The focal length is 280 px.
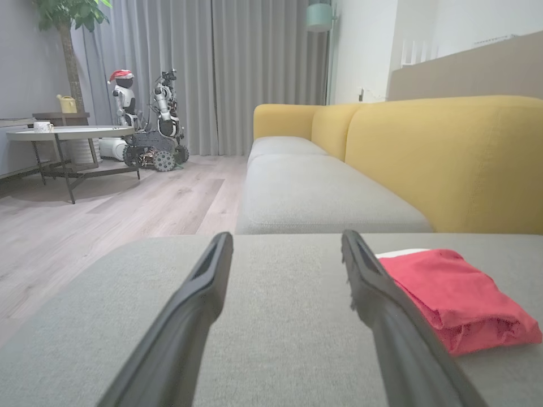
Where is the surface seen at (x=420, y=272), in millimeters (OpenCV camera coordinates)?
(182, 85, 325)

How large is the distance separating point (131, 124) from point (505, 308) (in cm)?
378.6

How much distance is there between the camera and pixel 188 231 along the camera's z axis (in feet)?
4.874

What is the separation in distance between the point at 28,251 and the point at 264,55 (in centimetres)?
322.5

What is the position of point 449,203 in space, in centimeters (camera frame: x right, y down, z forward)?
(50.9, 0.0, 76.0)

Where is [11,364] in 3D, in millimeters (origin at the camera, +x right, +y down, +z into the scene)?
(-280, 173, 287)

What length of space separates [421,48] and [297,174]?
4.572ft

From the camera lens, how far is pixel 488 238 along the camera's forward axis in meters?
0.551

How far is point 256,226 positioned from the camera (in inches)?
29.56

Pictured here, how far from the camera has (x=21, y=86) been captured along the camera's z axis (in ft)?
8.090

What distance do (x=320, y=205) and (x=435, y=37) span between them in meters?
1.689

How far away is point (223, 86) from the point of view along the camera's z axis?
3.619 m

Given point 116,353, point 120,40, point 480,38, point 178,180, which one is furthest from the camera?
point 120,40

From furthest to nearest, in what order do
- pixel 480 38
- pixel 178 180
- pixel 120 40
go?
pixel 120 40 → pixel 178 180 → pixel 480 38

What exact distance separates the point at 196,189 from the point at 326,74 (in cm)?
244.4

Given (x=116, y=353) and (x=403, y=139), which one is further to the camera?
(x=403, y=139)

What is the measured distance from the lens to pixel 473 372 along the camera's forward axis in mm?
256

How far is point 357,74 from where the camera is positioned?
7.990 ft

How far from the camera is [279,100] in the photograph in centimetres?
369.1

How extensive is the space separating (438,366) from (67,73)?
12.449ft

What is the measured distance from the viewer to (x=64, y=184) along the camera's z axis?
2.276 m

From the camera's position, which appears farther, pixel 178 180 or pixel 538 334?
pixel 178 180
